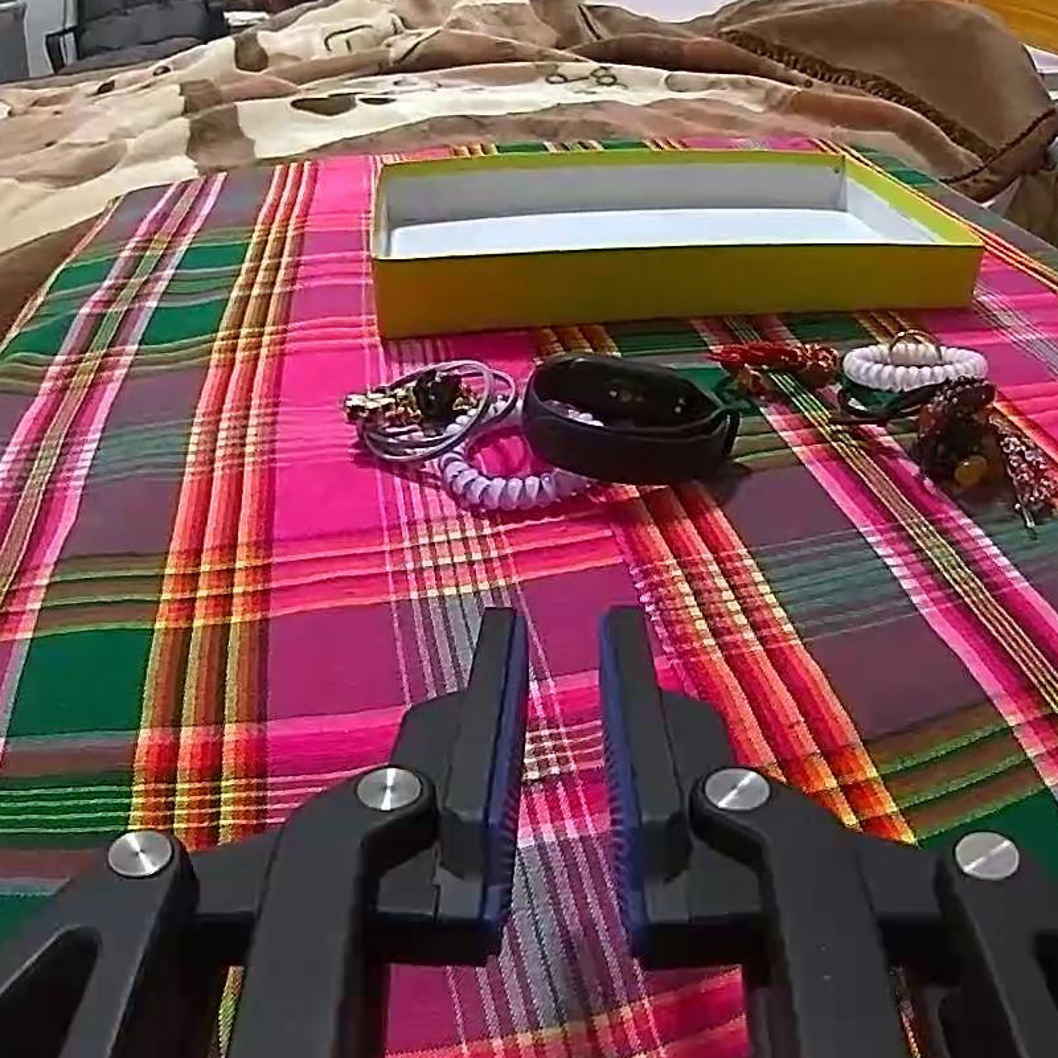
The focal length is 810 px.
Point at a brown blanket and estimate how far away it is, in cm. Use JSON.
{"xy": [746, 65], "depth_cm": 111.1}
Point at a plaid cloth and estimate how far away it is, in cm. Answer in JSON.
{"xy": [135, 595], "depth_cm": 19.5}
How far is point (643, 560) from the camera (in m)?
0.217
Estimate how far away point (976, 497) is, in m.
0.241
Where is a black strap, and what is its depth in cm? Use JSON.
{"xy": [606, 441], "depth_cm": 23.0}
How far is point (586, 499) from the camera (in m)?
0.239
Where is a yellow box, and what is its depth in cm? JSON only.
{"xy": [672, 213], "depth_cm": 44.5}
